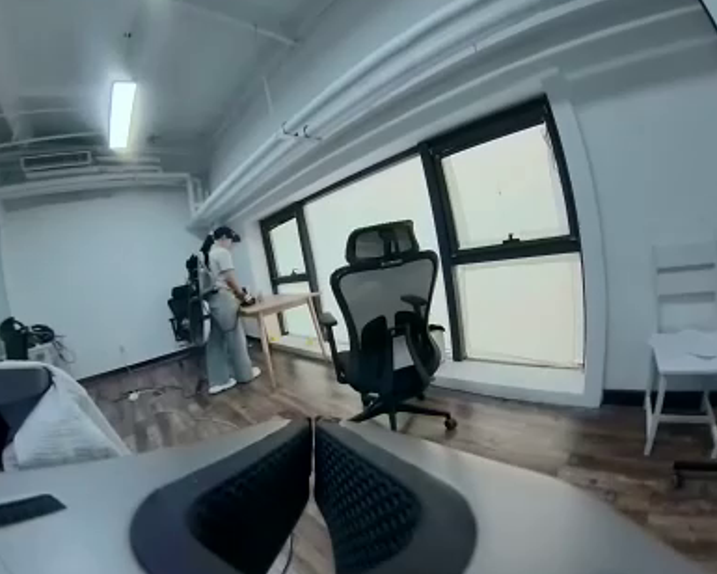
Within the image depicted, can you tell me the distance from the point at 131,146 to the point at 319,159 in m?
2.94

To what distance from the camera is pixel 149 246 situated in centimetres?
352.6

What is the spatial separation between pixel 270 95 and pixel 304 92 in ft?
1.93

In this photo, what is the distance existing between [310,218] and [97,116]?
9.518ft

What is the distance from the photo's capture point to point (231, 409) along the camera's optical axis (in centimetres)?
210.3

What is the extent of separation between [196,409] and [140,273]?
2.57 m

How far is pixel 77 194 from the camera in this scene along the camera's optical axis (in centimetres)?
273.1

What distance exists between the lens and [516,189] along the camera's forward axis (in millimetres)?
1730

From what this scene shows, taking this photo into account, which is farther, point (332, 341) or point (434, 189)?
point (434, 189)

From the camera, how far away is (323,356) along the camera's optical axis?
9.702 feet

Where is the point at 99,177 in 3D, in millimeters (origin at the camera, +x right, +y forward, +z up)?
(-3401, 2651, 1448)

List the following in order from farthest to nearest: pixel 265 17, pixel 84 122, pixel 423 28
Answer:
pixel 84 122 → pixel 265 17 → pixel 423 28

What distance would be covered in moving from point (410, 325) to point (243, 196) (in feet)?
8.87

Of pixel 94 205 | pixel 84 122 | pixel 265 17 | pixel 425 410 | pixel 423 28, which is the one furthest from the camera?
pixel 94 205

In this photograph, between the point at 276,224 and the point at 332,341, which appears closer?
the point at 332,341

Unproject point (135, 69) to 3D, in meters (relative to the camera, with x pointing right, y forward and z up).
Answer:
(-2.115, 1.781, 2.143)

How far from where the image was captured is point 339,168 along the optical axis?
7.537 feet

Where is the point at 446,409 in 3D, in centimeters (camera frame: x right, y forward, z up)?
(58.1, 176.5, -79.1)

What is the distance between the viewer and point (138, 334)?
3354 millimetres

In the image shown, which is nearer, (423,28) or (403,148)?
(423,28)

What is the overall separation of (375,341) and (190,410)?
1.86 m

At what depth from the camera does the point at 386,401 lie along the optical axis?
1.38 meters

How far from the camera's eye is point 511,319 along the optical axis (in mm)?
1952
